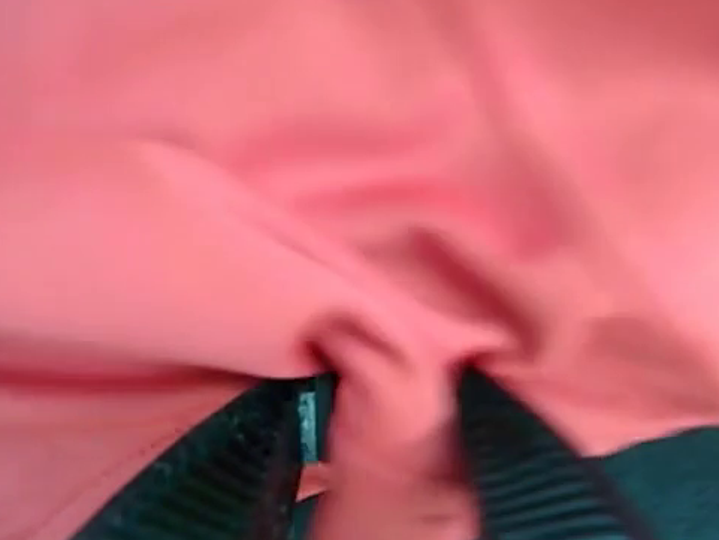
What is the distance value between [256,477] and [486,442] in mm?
34

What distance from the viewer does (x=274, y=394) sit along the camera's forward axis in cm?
11.5

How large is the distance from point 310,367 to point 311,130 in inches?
1.62

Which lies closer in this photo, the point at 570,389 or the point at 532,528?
the point at 532,528

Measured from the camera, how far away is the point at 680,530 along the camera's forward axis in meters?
0.140

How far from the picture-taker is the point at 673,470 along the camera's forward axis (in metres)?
0.133

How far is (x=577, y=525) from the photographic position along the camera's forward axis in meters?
0.084

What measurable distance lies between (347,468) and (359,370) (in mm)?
20

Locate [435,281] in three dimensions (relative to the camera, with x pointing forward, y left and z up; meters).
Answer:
(0.117, -0.013, -0.002)

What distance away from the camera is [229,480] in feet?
0.311

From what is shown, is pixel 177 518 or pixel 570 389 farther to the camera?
pixel 570 389

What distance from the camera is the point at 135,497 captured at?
8.9 cm

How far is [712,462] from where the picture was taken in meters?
0.133

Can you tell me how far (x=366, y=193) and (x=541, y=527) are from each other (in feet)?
0.184

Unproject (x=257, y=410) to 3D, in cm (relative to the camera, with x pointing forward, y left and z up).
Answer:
(11.0, 1.6, -2.3)

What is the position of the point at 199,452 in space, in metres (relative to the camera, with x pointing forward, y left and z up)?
(0.099, 0.023, -0.026)

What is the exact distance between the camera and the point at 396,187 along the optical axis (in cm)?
11.2

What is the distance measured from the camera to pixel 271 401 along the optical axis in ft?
0.370

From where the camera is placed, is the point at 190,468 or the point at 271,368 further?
the point at 271,368

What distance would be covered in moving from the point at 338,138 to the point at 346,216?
1.3 centimetres
